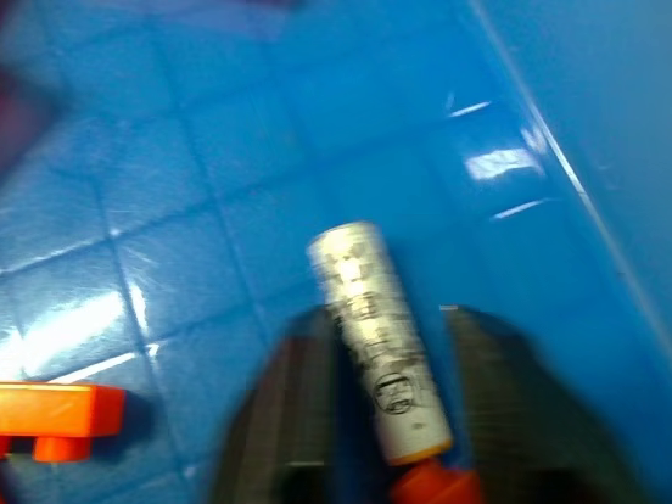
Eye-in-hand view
Find the true width of the small silver-grey cylindrical battery. (in centimetres) Number only.
1.4
What's the distance to the small silver-grey cylindrical battery from the camera position, in centimetres? Number only.
9.7
I need the length of the small silver-grey cylindrical battery. (in centimetres) Number only.
5.1
